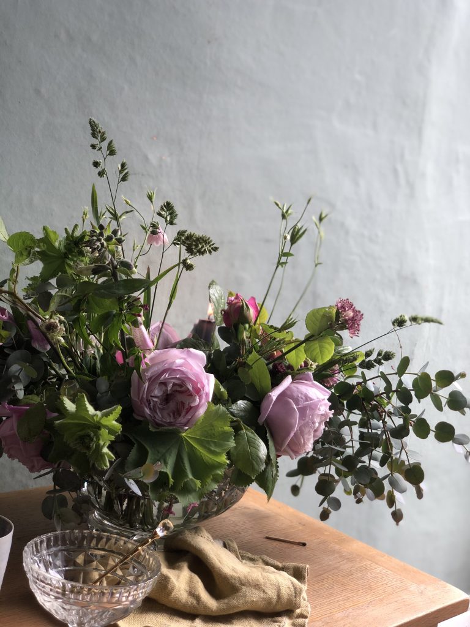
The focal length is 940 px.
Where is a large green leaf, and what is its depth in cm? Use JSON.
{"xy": [190, 450], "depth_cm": 94.3}
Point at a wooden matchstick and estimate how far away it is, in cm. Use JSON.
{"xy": [286, 540], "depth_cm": 119.3}
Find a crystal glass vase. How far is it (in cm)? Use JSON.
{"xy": [153, 510], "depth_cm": 103.1}
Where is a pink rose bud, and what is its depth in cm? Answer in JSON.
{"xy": [295, 414], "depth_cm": 99.6}
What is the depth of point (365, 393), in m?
1.14
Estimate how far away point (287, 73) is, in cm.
152.1
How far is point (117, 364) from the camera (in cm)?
101.0
